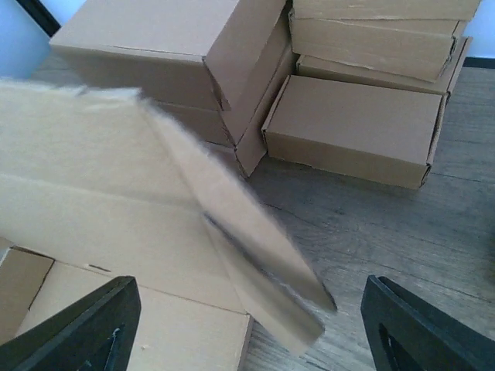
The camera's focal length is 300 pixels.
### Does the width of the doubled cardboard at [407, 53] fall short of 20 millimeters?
nope

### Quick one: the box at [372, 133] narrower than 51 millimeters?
nope

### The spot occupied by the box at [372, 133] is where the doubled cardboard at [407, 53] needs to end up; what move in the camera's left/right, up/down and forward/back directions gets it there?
left 40 millimeters; down 87 millimeters; back 2 millimeters

